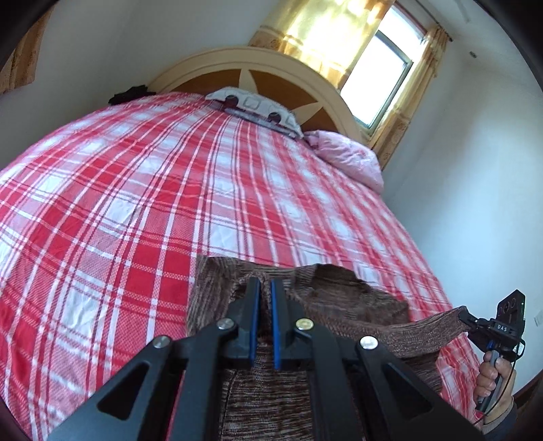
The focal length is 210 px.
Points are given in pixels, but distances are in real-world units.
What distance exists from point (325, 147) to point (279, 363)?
1.257 meters

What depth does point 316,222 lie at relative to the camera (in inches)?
19.59

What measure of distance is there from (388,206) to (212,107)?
2035mm

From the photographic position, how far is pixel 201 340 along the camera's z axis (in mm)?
67

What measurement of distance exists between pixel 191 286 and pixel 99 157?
1.129 feet

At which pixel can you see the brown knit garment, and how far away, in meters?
(342, 306), 0.310 meters

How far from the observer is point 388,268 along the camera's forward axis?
49.3cm

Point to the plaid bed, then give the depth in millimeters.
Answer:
(136, 204), 278 millimeters

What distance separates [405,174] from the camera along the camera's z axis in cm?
182.7

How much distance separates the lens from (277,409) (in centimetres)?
15.0

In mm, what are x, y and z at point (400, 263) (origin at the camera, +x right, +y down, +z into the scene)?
(448, 107, 577)

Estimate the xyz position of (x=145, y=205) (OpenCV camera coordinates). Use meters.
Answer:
(-0.186, -0.040, 0.285)

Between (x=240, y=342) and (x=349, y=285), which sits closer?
(x=240, y=342)

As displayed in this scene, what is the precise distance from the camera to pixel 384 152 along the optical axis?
157.0 cm

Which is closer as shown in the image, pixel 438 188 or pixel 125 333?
pixel 125 333

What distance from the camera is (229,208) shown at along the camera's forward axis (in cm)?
37.0

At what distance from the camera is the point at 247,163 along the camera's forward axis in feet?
1.921

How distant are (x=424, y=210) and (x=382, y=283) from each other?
1.763 m

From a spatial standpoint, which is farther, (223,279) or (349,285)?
(349,285)
